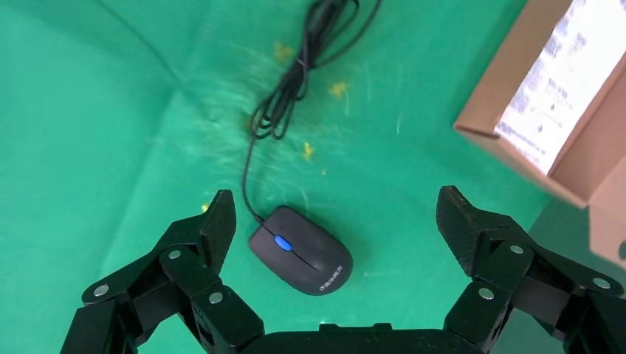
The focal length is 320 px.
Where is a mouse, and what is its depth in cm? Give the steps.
Location: (303, 254)
Edge pixels: (283, 279), (322, 227)
Size in pixels = sqrt((322 - 283)**2 + (279 - 227)**2) = 65 px
Physical size ~ 5.9 cm
Distance from the camera = focal length * physical size / size in pixels = 320 * 5.9 / 65 = 29.0 cm
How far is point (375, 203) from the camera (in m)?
0.32
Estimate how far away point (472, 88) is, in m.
0.31
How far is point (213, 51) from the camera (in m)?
0.23
